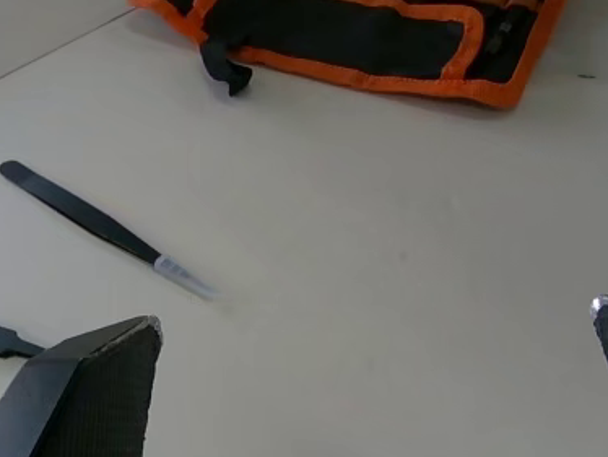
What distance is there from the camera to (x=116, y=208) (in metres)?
0.248

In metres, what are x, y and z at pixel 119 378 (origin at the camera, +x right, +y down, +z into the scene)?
(-0.024, 0.020, 0.083)

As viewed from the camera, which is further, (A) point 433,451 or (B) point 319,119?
(B) point 319,119

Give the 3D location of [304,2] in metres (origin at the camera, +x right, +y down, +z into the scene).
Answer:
(0.000, -0.120, 0.346)

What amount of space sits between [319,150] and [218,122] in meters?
0.049

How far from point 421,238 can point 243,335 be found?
75 millimetres

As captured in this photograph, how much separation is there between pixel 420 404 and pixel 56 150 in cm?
18.7

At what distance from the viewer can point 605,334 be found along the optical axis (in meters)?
0.097

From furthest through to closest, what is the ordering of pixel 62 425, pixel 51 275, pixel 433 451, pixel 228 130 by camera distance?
pixel 228 130
pixel 51 275
pixel 433 451
pixel 62 425

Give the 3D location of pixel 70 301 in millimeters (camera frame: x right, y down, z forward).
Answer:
(-79, 25, 216)

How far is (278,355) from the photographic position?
20.0 cm

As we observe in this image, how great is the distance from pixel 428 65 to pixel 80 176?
0.537 feet

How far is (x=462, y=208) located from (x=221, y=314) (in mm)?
100

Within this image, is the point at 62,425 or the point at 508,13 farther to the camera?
the point at 508,13

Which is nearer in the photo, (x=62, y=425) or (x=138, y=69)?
(x=62, y=425)

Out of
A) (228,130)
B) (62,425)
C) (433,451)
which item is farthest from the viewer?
(228,130)

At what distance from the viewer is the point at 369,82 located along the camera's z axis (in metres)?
0.303

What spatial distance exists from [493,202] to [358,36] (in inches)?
4.85

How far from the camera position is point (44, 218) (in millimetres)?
245

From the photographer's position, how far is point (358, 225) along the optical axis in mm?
239

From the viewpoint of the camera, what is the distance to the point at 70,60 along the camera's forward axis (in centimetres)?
32.8

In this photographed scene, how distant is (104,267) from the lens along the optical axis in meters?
0.227

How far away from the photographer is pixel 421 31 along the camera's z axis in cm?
32.3
